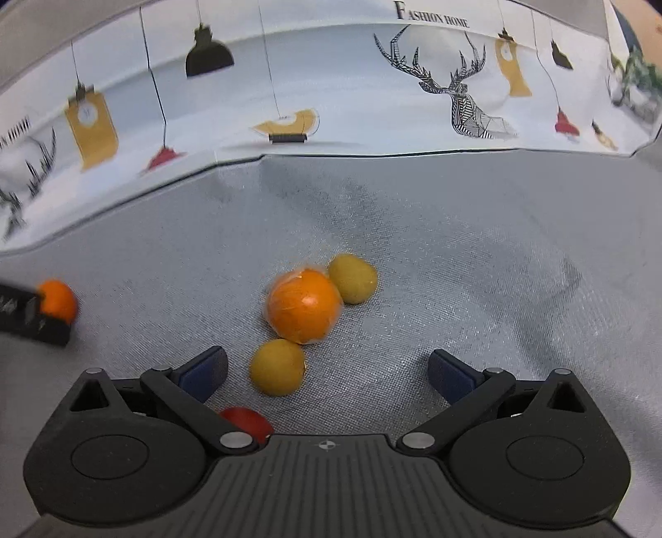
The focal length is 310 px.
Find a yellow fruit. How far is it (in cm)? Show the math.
Position in the image: (277, 366)
Edge pixels: (251, 359), (303, 377)
Size in pixels = sqrt((303 - 251)^2 + (377 - 359)^2) = 55 px
Actual size ≈ 2.5 cm
Distance = focal length * actual size / size in pixels = 310 * 2.5 / 55 = 14.1 cm
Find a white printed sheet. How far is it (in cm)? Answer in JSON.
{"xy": [351, 104], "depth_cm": 28.9}
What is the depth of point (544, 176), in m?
0.262
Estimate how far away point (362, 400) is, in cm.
13.0
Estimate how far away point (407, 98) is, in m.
0.316
